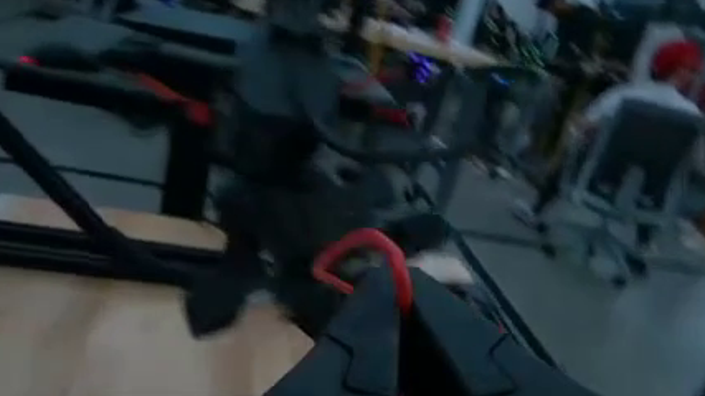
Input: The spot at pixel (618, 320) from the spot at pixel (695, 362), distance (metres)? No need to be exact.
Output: Approx. 0.36 metres.
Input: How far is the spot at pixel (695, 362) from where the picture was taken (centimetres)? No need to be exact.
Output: Approx. 247 centimetres.
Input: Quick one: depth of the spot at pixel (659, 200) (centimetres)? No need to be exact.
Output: Approx. 268 centimetres.
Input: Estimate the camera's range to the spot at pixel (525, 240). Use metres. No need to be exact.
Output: Approx. 3.28 metres.
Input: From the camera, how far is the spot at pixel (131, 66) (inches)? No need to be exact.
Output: Approx. 40 inches.
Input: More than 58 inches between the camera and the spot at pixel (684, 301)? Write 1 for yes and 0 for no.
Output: 1
